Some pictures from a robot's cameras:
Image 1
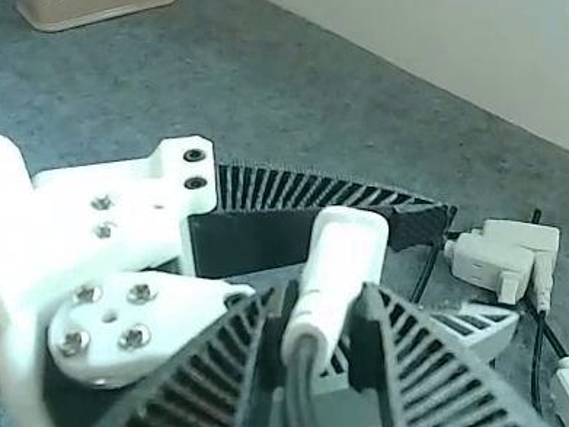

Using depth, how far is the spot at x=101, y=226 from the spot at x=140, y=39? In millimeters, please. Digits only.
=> 495
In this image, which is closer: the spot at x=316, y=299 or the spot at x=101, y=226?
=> spot at x=316, y=299
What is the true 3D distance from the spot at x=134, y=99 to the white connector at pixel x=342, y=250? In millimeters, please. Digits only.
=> 437
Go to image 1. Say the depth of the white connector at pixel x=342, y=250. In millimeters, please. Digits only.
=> 134
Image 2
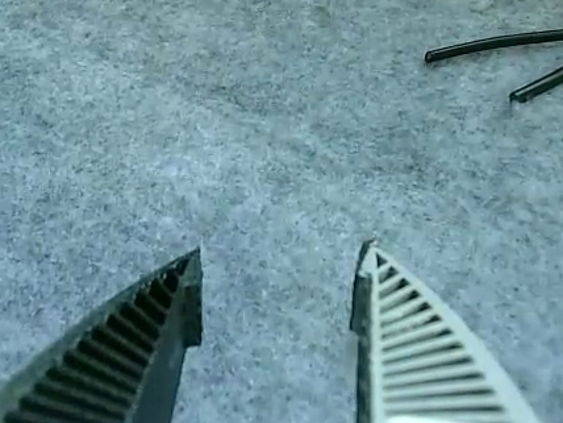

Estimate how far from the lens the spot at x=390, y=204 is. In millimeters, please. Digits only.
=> 195
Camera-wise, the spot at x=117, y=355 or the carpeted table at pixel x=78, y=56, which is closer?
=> spot at x=117, y=355
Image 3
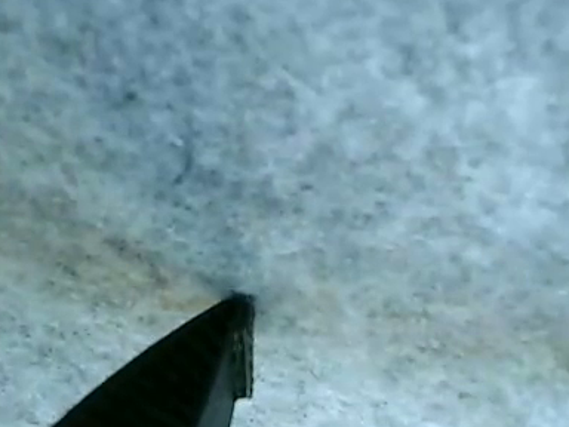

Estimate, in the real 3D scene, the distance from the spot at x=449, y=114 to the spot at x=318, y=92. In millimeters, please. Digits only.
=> 16
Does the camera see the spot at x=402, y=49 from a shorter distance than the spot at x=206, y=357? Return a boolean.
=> true
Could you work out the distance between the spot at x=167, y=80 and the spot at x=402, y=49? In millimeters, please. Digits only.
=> 30
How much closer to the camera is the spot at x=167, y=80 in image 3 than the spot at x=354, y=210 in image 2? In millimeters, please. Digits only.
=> 107
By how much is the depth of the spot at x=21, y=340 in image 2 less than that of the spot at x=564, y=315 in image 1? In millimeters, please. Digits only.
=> 205
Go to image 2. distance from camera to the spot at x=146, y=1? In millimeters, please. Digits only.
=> 232
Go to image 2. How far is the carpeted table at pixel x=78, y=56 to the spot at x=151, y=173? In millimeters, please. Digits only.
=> 61
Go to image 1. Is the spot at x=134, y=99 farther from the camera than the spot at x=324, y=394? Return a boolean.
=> true
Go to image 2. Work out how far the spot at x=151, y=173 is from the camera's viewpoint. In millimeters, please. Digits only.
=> 196
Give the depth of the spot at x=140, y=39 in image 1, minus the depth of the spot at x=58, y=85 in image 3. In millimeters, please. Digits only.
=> 513
